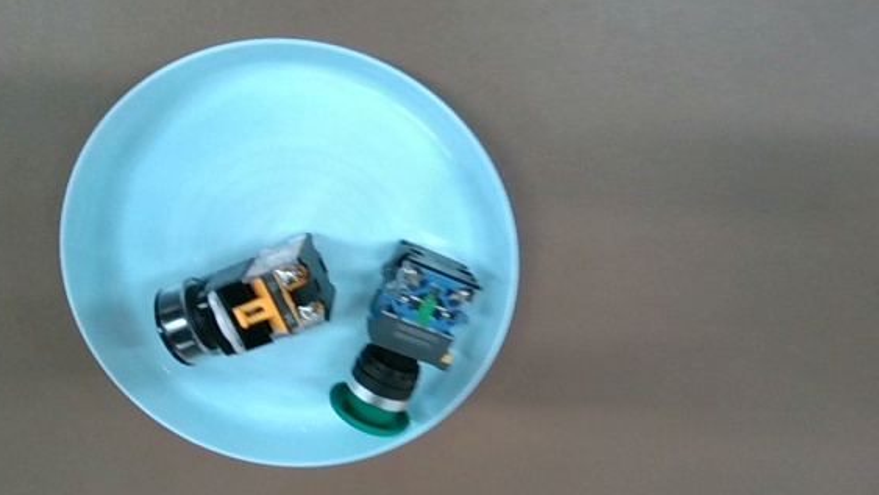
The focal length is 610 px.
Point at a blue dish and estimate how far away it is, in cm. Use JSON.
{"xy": [192, 139], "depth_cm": 24.3}
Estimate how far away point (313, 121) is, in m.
0.241
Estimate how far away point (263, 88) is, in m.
0.235
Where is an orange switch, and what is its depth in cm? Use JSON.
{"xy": [241, 314], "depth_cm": 23.4}
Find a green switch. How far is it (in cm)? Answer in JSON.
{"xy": [408, 334], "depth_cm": 24.7}
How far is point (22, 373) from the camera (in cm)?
28.3
